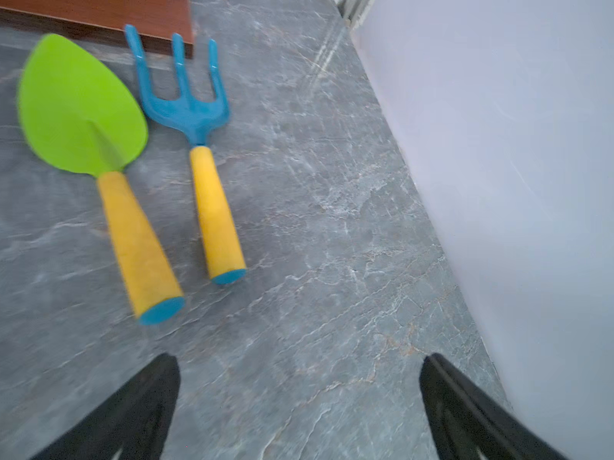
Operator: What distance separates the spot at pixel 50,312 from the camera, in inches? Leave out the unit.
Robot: 5.9
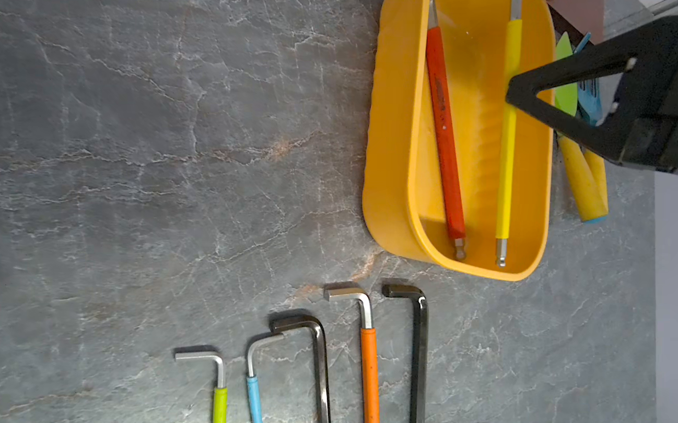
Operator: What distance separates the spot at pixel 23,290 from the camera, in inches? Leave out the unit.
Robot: 6.2
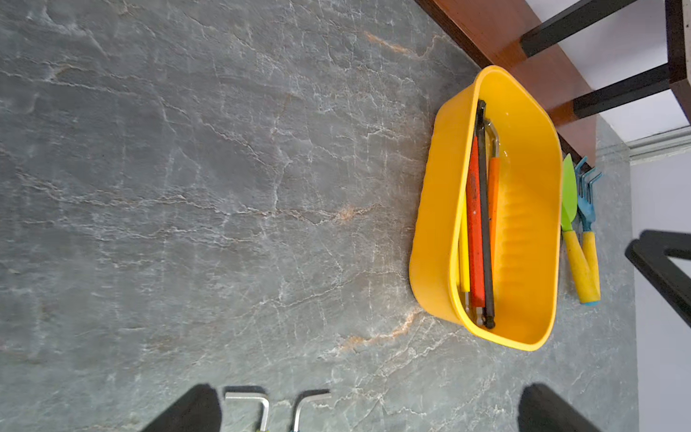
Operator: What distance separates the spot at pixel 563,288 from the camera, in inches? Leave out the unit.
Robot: 17.6
